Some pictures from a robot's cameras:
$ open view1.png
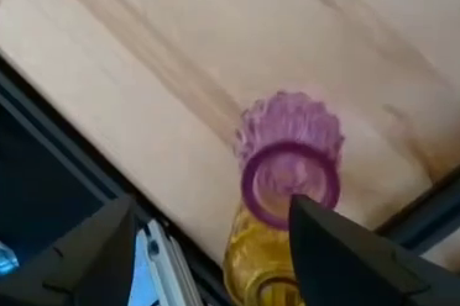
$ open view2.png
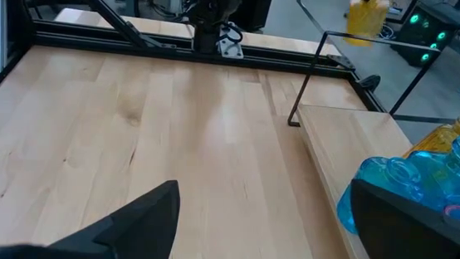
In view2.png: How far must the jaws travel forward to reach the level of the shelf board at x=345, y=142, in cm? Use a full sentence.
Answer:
Along the gripper's pointing direction, the shelf board at x=345, y=142 lies ahead of the fingertips by 32.6 centimetres.
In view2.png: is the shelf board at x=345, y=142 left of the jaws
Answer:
No.
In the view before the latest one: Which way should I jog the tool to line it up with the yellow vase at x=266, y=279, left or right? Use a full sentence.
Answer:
To center on the yellow vase at x=266, y=279, the arm must translate right.
